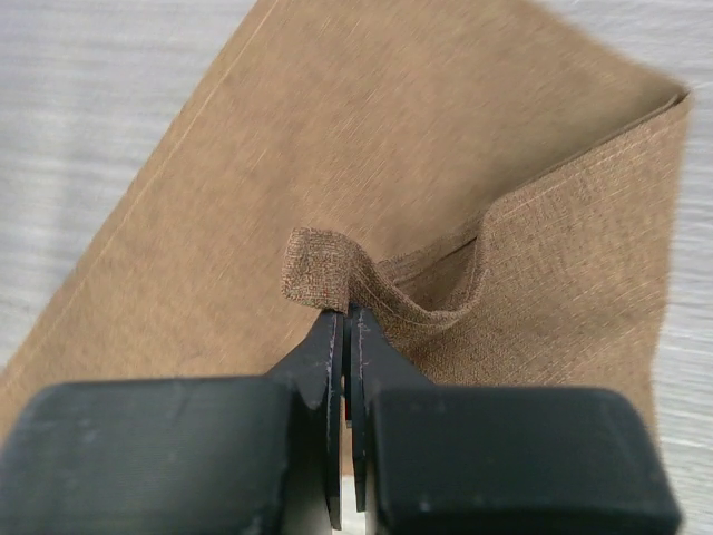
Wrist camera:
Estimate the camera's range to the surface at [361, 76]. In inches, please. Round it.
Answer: It's roughly 10 in from the lens.
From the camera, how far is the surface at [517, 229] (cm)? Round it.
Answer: 21 cm from the camera.
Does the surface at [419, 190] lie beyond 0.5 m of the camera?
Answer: Nope.
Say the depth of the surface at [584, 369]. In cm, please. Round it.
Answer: About 21 cm from the camera.
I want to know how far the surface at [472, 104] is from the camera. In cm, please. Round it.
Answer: I'd estimate 23 cm.
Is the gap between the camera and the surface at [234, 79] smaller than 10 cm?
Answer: Nope.
